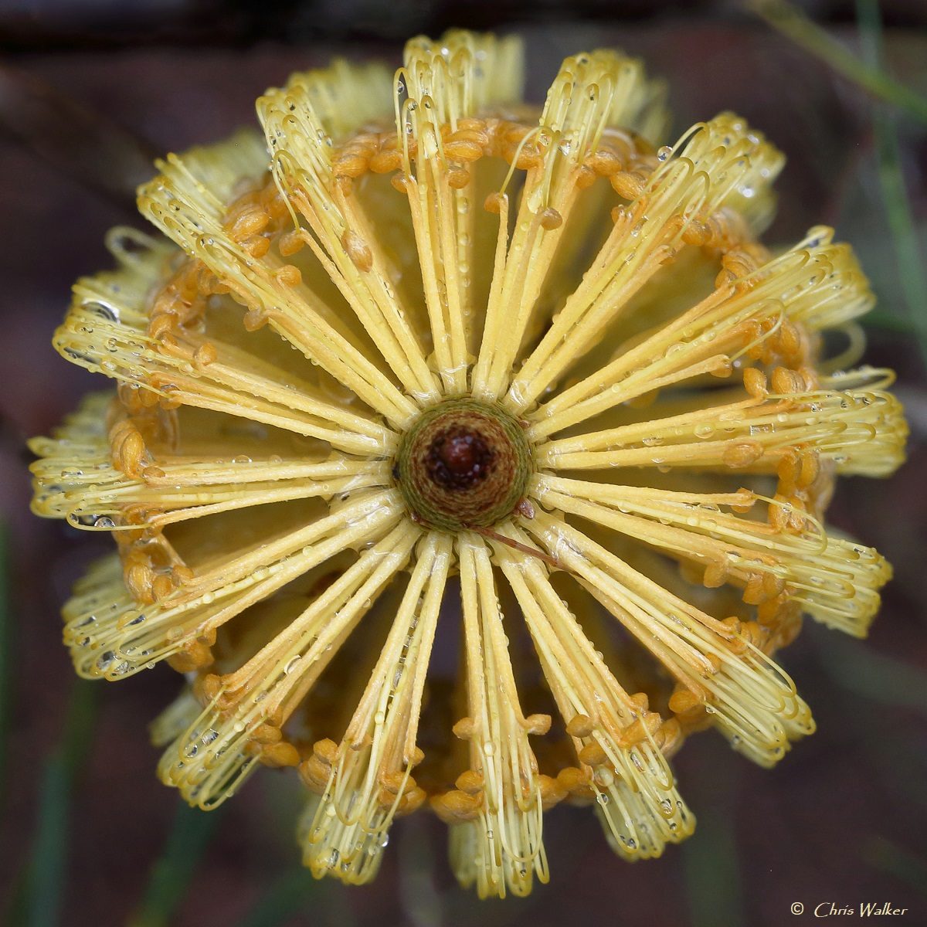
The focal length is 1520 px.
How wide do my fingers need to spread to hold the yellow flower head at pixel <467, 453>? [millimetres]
around 75 mm
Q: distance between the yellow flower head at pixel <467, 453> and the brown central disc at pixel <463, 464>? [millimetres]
around 1 mm
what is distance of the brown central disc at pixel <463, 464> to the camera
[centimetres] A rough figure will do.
around 12 cm
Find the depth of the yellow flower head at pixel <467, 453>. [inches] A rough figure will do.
around 5 in
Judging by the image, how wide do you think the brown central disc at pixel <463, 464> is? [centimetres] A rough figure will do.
around 1 cm
